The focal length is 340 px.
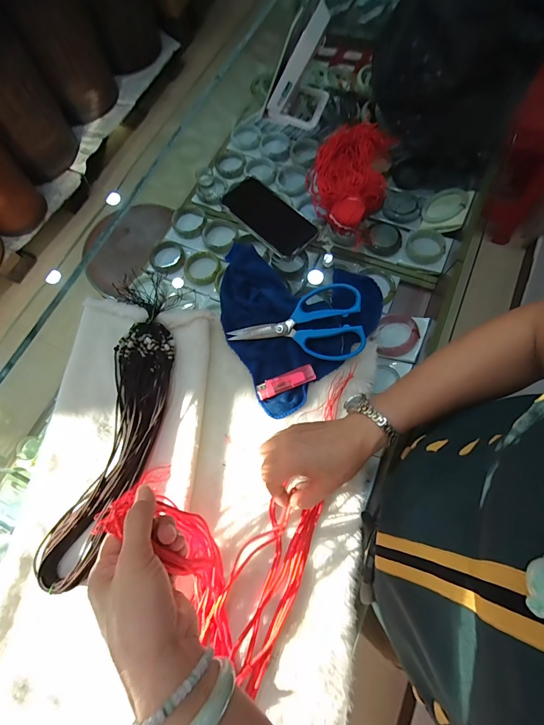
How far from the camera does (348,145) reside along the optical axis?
55.7 centimetres

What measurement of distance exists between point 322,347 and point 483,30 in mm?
421

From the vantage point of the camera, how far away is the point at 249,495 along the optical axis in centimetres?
41.8

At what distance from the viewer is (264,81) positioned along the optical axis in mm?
686

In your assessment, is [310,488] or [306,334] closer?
[310,488]

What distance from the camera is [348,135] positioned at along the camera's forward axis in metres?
0.562

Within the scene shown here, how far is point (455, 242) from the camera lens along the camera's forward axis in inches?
24.55

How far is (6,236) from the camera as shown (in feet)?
4.509

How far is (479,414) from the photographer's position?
334 millimetres

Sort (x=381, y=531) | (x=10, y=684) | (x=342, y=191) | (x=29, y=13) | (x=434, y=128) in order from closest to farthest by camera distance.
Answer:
1. (x=381, y=531)
2. (x=10, y=684)
3. (x=342, y=191)
4. (x=434, y=128)
5. (x=29, y=13)

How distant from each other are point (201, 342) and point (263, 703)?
40.5 cm

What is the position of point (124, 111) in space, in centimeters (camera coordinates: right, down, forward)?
(-67.3, -114.6, 155.1)

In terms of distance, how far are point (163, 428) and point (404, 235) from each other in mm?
567

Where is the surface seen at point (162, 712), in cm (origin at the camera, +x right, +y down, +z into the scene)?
(-6.2, 20.0, 19.4)

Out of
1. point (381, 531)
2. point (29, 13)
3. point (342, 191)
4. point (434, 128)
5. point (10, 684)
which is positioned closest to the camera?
point (381, 531)

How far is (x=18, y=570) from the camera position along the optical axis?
38.6 centimetres

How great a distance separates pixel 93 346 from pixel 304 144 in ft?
1.955

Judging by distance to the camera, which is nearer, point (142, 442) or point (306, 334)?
point (142, 442)

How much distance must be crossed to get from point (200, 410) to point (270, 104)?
53.5 centimetres

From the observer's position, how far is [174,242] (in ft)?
2.221

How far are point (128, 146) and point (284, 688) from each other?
226.8 centimetres

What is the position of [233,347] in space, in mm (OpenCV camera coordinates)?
(-54, -20, 477)

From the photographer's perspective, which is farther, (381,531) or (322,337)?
(322,337)
